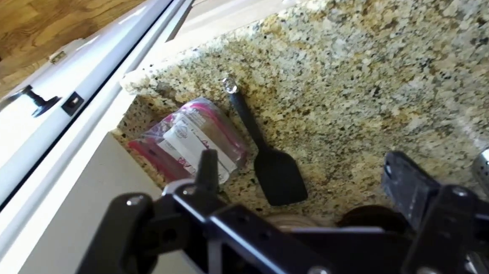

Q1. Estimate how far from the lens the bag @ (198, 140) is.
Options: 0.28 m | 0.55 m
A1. 0.55 m

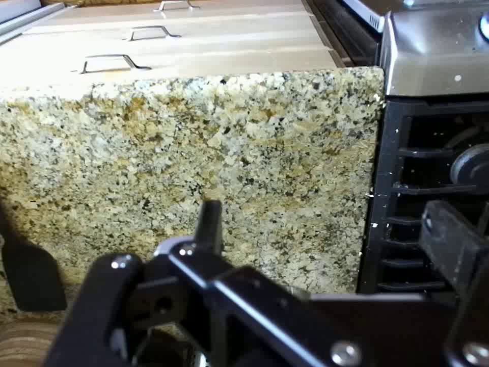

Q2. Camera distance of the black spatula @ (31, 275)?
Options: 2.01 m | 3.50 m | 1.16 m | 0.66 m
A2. 0.66 m

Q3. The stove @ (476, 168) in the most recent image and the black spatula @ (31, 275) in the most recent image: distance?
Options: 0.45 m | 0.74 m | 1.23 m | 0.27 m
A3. 0.74 m

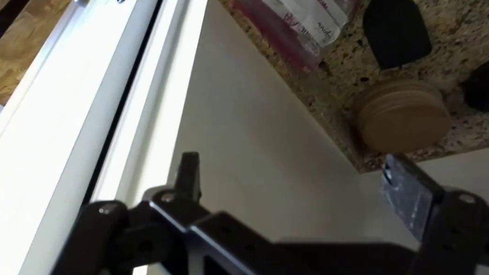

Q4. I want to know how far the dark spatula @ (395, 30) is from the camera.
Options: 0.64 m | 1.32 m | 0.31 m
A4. 0.64 m

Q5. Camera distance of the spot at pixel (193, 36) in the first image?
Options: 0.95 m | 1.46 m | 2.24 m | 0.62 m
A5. 0.62 m

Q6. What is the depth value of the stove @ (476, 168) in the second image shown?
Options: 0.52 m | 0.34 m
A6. 0.52 m

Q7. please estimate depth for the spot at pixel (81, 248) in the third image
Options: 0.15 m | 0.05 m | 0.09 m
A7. 0.09 m

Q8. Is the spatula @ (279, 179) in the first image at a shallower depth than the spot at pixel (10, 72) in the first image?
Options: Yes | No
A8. Yes

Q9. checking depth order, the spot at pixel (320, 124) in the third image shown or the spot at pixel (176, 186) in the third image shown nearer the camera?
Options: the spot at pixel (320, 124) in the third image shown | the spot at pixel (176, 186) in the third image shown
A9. the spot at pixel (176, 186) in the third image shown

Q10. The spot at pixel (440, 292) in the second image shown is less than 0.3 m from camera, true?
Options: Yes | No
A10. No

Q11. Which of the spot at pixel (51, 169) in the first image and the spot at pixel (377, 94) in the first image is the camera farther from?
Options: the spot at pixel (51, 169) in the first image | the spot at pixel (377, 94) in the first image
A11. the spot at pixel (377, 94) in the first image

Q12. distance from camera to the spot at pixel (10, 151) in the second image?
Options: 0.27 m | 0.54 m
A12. 0.54 m

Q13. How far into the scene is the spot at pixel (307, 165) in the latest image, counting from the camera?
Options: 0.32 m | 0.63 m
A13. 0.63 m

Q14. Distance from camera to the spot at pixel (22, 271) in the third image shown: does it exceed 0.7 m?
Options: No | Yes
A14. No

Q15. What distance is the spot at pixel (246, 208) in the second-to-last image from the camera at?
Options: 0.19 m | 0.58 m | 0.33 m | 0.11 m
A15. 0.58 m

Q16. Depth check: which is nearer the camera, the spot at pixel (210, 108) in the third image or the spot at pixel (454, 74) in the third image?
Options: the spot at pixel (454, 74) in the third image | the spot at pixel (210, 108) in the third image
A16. the spot at pixel (210, 108) in the third image

